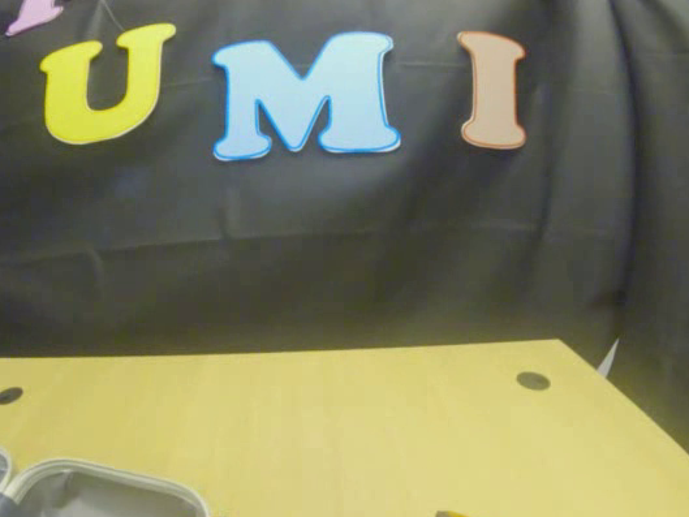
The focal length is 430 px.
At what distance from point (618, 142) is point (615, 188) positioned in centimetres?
11.8

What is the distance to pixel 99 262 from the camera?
0.732 m

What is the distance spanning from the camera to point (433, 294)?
0.784 m

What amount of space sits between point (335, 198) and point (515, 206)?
1.129 feet

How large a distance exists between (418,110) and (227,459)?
0.699 meters

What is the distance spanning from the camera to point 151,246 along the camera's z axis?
73.7 cm

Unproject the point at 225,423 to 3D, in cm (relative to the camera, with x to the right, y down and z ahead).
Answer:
(-14.9, 22.9, 46.2)

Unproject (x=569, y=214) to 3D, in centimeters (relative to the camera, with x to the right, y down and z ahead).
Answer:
(45.5, -12.5, 75.6)

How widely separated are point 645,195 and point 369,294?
645 millimetres

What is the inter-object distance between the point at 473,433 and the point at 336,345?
0.396m

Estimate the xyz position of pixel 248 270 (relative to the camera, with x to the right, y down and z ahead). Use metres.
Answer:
(-0.178, 0.021, 0.757)

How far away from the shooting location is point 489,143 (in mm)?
732

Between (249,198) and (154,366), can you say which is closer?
(154,366)

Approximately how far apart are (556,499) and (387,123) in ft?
2.278

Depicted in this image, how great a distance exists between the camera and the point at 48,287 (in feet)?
2.386

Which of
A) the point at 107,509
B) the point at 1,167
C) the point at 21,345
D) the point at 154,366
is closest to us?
the point at 107,509

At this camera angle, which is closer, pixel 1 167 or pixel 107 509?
pixel 107 509

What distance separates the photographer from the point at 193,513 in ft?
0.905

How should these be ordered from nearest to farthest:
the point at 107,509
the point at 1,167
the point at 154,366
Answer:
the point at 107,509 < the point at 154,366 < the point at 1,167

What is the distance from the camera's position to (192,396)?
0.522 metres

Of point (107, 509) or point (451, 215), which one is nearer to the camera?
point (107, 509)

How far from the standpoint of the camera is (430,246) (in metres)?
0.766

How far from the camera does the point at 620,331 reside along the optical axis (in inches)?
31.99
